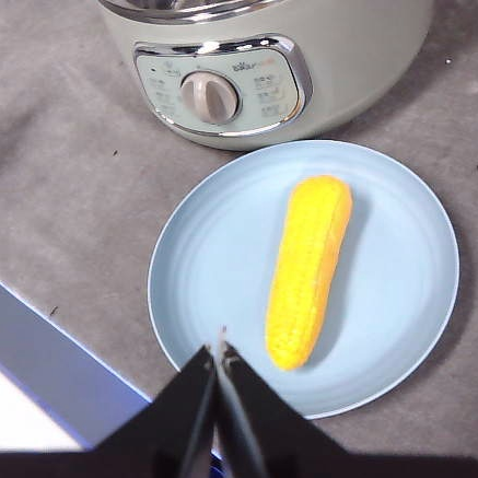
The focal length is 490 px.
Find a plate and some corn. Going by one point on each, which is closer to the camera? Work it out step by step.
Plate: pixel (214, 256), depth: about 36.3 cm
Corn: pixel (319, 208), depth: about 31.4 cm
Depths: 31.4 < 36.3
Closer: corn
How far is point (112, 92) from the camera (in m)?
0.50
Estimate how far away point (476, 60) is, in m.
0.38
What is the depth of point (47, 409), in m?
0.37
